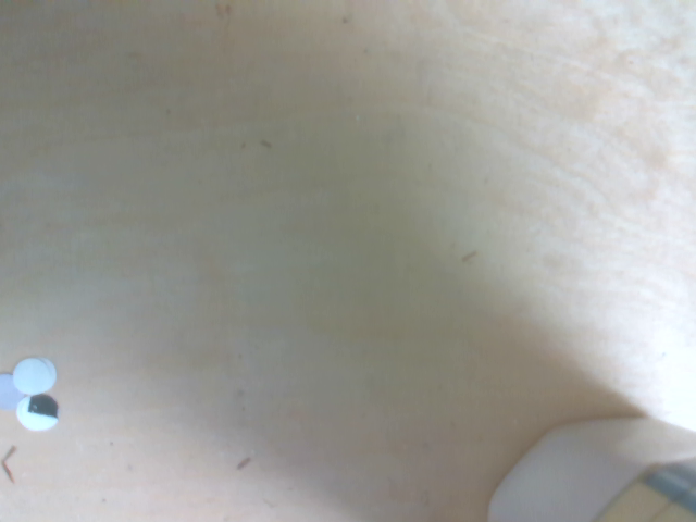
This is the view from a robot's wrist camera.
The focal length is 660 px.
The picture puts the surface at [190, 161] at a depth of 149 millimeters.
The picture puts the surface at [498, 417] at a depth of 162 millimeters.
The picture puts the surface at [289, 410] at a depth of 158 millimeters.
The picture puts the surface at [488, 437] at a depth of 162 millimeters.
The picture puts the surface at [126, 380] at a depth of 151 millimeters.
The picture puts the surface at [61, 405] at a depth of 152 millimeters.
